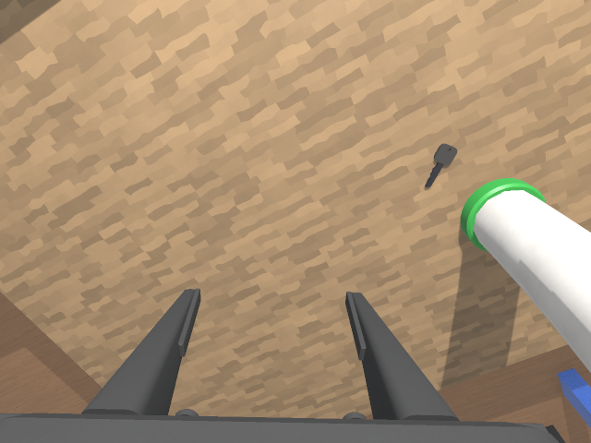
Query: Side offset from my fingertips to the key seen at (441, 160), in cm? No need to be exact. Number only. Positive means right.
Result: 18
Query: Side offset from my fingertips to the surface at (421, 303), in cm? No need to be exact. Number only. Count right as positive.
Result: 20
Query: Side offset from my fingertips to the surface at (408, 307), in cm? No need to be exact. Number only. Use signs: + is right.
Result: 18
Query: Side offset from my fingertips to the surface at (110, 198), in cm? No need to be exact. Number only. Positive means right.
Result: -20
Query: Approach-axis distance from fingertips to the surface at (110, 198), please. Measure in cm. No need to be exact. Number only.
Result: 30
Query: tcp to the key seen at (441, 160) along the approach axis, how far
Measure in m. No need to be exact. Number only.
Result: 0.30
